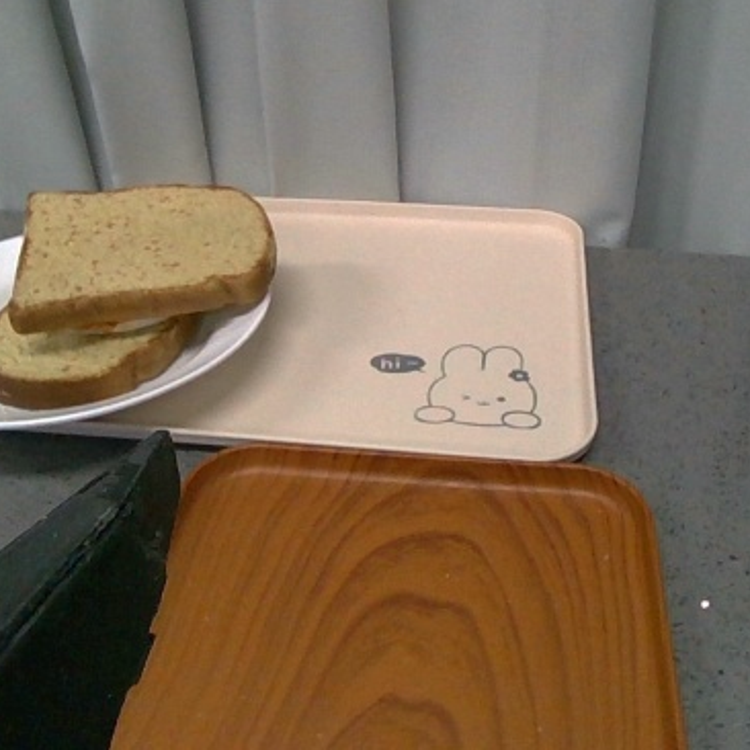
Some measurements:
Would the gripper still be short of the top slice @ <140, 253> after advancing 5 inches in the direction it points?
yes
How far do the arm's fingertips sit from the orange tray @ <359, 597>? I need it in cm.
about 28.3 centimeters
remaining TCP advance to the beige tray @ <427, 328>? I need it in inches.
about 14.1 inches
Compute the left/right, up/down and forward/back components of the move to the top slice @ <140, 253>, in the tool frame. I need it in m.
0.173 meters to the left, 0.152 meters down, 0.324 meters forward
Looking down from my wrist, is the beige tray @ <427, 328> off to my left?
yes
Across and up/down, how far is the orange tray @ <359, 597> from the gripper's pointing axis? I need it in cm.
4.0 centimeters to the left, 23.1 centimeters down
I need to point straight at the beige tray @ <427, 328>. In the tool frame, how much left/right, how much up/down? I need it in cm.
1.2 centimeters to the left, 22.7 centimeters down
